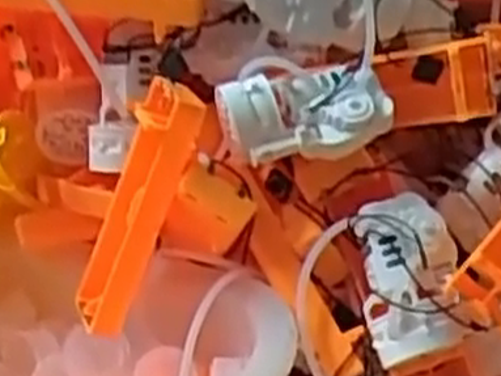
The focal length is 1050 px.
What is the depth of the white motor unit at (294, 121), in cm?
43.8
